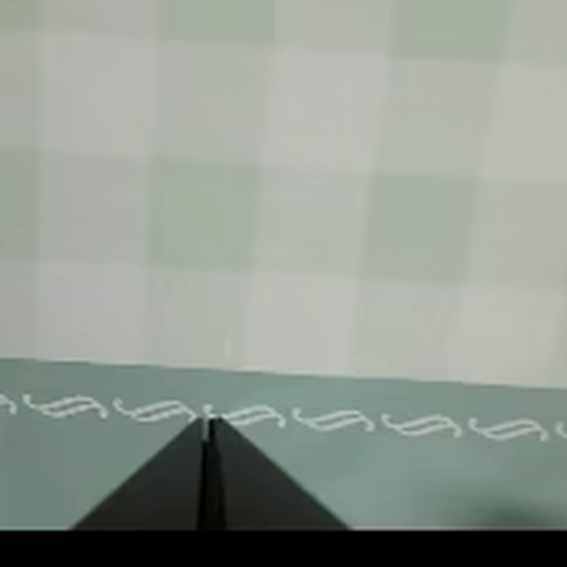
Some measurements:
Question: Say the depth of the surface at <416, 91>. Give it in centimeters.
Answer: 28.8 centimeters

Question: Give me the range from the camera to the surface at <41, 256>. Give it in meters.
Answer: 0.288 meters

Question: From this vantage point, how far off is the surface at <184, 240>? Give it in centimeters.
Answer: 29.4 centimeters

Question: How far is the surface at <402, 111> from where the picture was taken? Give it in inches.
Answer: 11.4 inches

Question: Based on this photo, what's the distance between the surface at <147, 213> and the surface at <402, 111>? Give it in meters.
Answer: 0.103 meters

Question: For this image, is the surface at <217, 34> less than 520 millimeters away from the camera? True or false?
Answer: true

